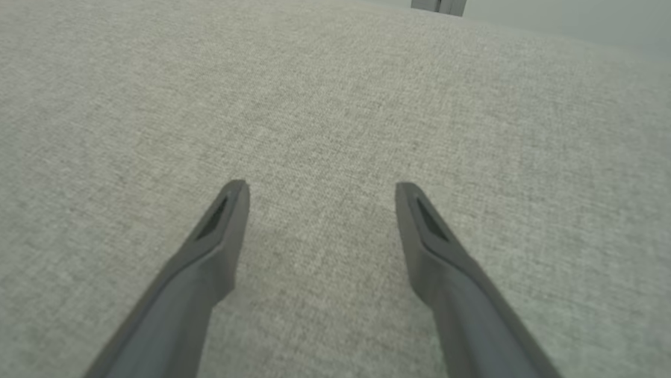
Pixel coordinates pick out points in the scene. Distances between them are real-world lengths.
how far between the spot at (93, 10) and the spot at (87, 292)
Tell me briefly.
Around 21.4 cm.
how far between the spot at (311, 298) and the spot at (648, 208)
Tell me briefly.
Around 11.4 cm.
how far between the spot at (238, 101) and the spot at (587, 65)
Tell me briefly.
Around 18.2 cm.
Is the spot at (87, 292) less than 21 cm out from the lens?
Yes.
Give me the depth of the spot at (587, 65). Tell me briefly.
19.7 cm from the camera.
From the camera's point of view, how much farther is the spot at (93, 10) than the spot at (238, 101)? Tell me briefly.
Approximately 6.7 cm.
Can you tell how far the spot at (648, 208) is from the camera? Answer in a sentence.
The spot at (648, 208) sits about 12.5 cm away.
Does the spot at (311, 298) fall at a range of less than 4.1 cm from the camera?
No.
